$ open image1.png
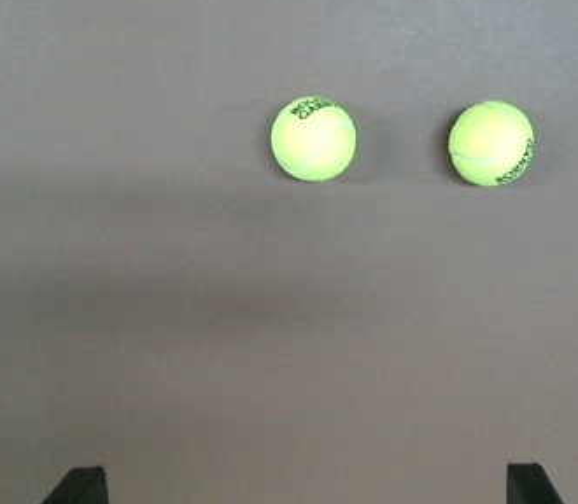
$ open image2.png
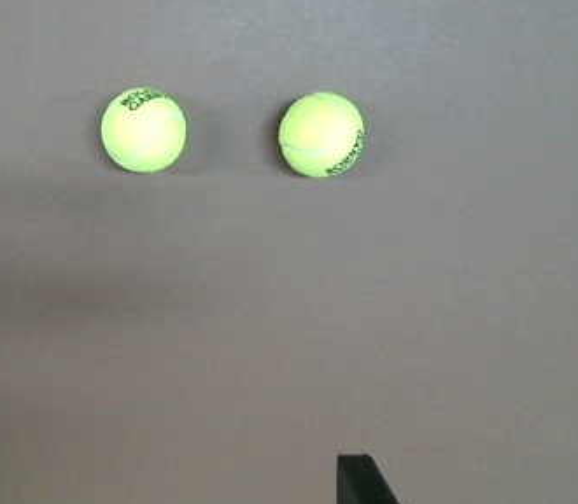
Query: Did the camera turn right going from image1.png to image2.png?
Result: Yes
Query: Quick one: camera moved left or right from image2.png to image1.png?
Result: Left
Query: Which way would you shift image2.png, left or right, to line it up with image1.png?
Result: Right
